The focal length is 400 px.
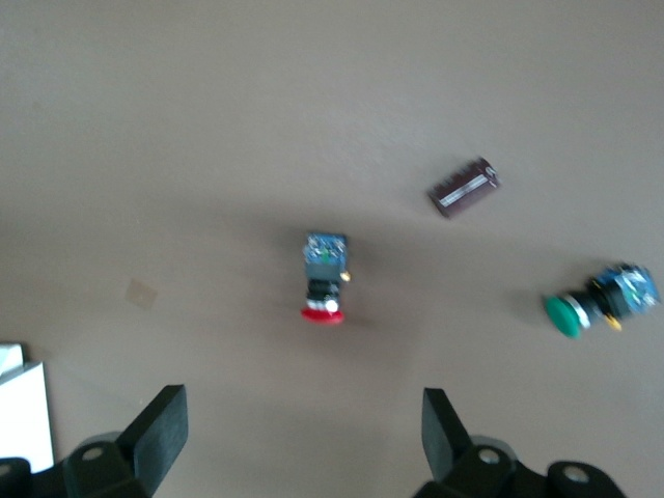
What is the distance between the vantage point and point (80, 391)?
1.372 feet

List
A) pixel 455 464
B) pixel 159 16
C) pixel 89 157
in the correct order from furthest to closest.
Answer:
pixel 89 157
pixel 159 16
pixel 455 464

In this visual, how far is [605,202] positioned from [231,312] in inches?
13.76

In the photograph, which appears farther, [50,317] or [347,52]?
[50,317]

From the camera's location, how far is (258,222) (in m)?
0.371

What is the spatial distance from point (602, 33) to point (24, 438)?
0.659 m

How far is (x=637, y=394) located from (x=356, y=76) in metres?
0.385

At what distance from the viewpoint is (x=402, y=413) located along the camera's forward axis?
390 millimetres

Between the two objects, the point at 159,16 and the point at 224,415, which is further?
the point at 224,415

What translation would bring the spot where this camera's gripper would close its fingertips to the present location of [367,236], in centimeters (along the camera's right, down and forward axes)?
(4.1, -7.3, 20.1)

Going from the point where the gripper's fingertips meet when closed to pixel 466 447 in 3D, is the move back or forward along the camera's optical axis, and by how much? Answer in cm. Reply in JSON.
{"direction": "back", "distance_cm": 5.2}

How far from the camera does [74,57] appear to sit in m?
0.361

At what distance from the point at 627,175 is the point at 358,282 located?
0.246 m

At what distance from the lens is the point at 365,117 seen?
1.138 ft

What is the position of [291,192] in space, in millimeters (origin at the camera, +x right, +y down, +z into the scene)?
(-40, -53, 364)

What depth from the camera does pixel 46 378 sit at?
41.9cm

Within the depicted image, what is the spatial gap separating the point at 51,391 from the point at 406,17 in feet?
1.658

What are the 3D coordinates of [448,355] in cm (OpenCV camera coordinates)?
(10.7, 9.8, 37.6)

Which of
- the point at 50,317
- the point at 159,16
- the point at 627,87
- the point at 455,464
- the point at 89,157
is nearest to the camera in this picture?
the point at 455,464

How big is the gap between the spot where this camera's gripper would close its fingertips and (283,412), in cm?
26.2

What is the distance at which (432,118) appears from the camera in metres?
0.342

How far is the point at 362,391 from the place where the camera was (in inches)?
15.37

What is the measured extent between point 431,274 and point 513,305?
0.079m

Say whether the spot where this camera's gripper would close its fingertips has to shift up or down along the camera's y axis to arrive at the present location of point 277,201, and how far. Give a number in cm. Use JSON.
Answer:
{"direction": "up", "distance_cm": 10.4}

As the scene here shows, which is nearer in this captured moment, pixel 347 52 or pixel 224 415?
pixel 347 52

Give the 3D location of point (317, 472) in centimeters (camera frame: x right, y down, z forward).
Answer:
(-1.7, 22.8, 40.9)

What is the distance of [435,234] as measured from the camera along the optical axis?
359 millimetres
